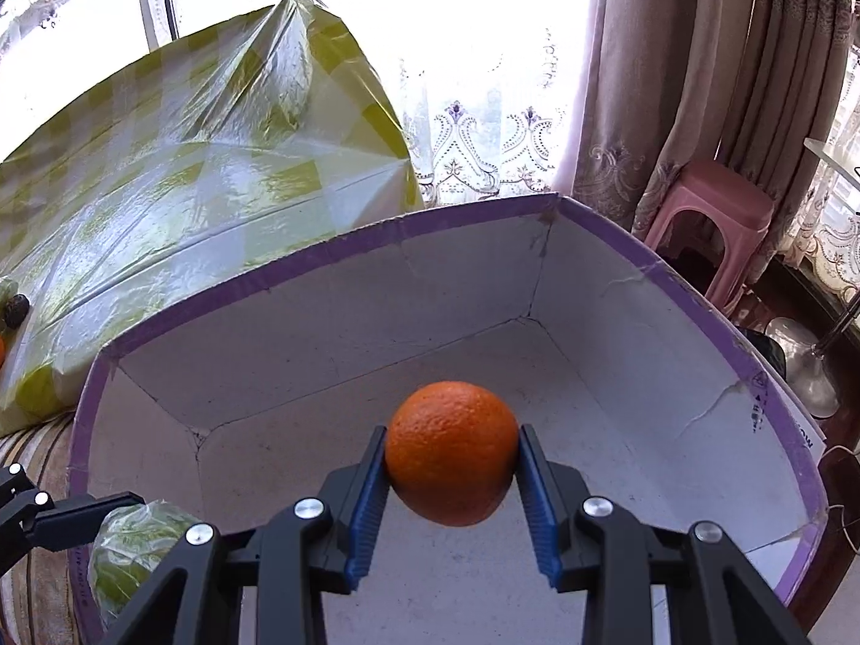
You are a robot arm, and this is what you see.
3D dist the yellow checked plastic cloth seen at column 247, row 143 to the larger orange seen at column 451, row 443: 36.9 centimeters
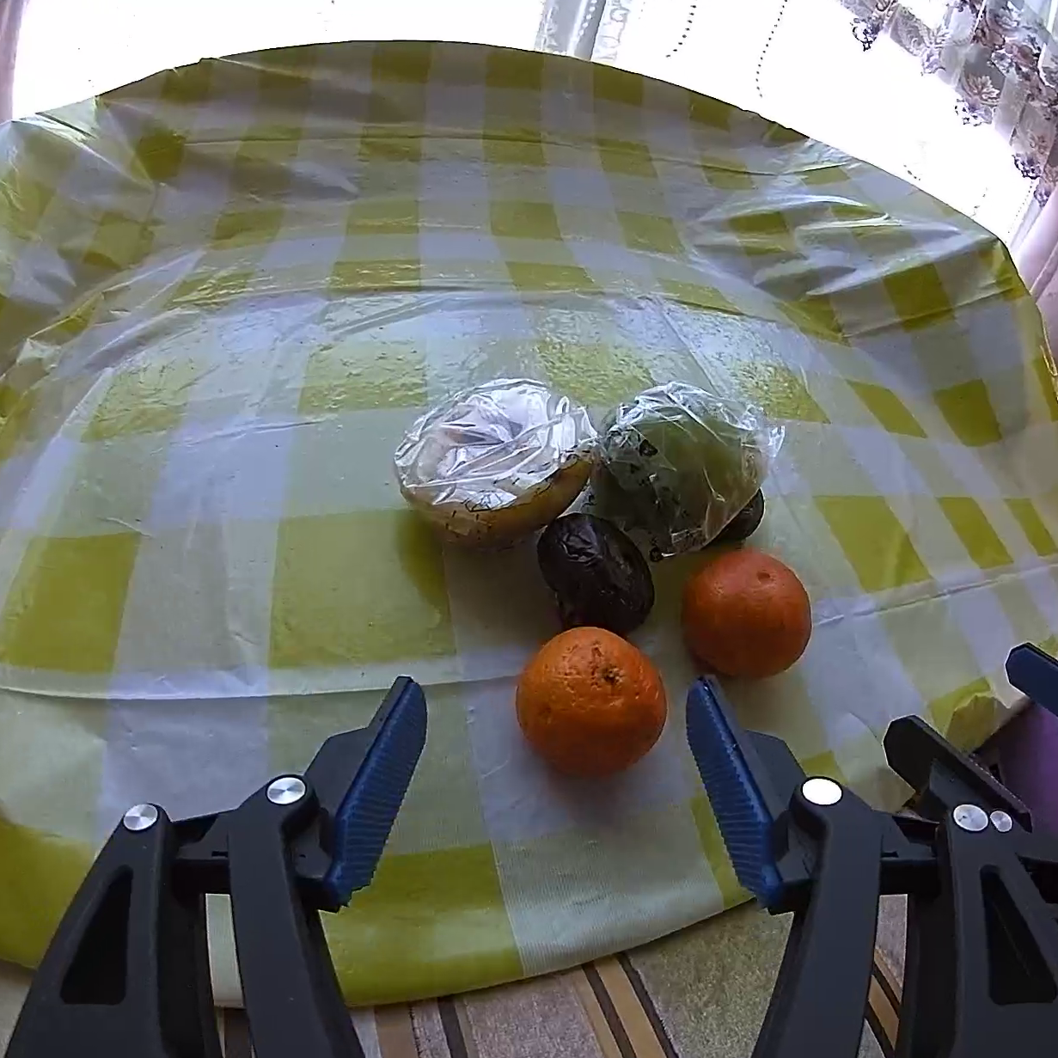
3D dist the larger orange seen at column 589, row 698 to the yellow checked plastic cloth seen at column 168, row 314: 31.4 centimeters
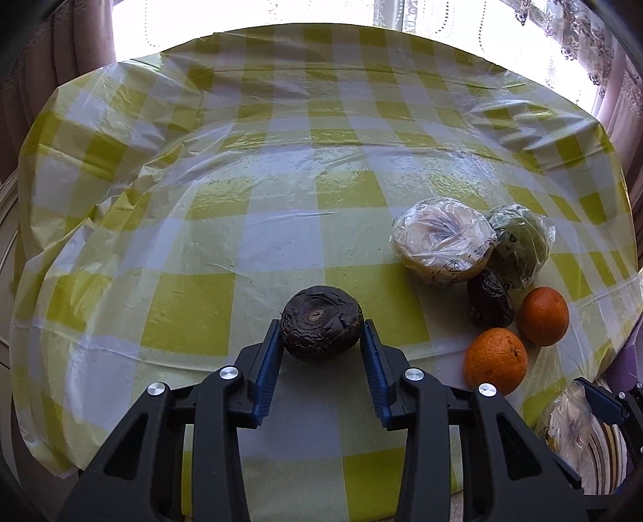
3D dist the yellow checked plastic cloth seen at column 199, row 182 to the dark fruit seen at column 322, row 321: 19.7 centimeters
